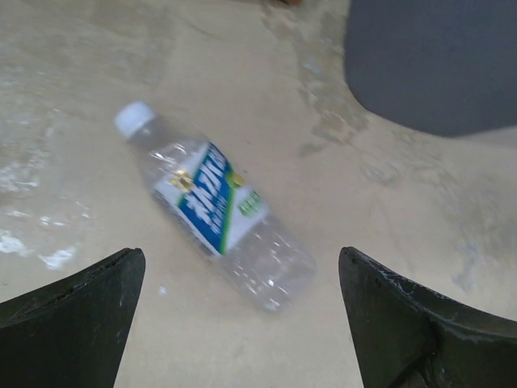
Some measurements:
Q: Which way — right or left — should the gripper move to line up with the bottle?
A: Left
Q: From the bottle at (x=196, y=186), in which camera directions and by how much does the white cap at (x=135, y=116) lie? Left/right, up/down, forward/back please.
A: Left: 1.9 inches, up: 2.1 inches, forward: 0.4 inches
